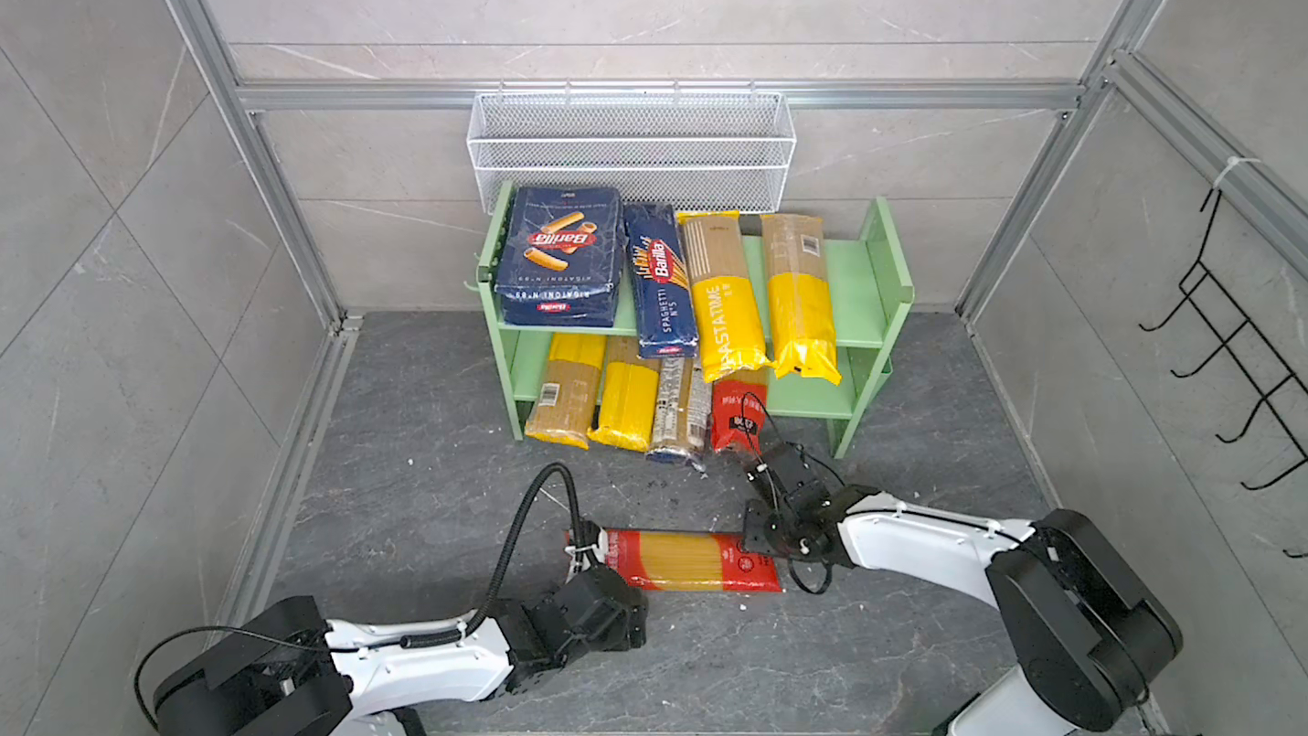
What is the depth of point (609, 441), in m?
0.886
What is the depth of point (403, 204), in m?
1.086
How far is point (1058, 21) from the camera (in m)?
0.874
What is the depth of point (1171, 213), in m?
0.851
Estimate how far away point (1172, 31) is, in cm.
82.3
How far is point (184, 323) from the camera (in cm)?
86.2
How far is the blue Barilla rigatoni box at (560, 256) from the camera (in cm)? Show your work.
Actual size: about 15.4 cm
Edge pixels: (497, 256), (622, 256)
Size in the image = 622 - 497 = 125 px
Focal length: about 670 px
Depth = focal length * actual size / size in the image = 670 * 15.4 / 125 = 82.5 cm
